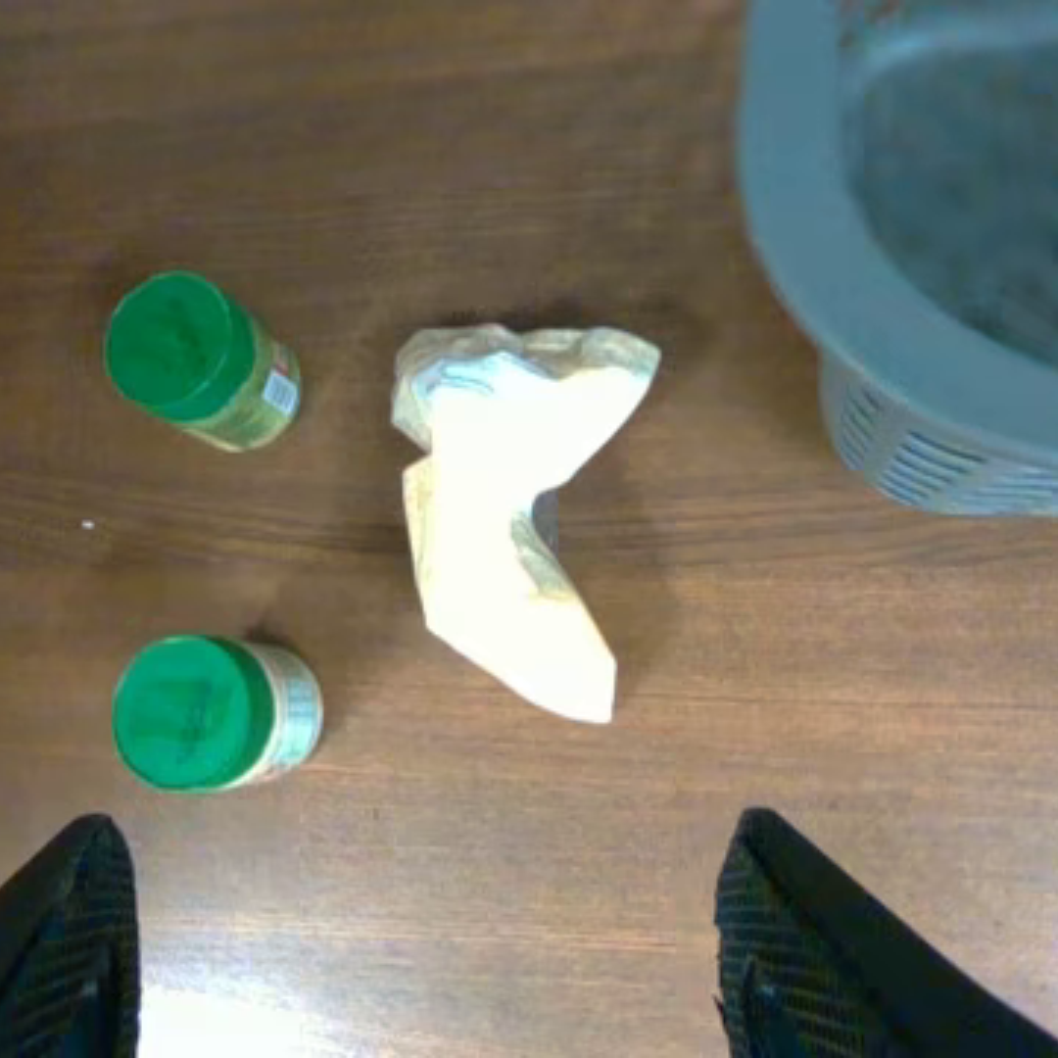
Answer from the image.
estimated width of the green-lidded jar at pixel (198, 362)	6 cm.
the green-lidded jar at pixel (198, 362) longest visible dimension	10 cm.
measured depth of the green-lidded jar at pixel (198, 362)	43 cm.
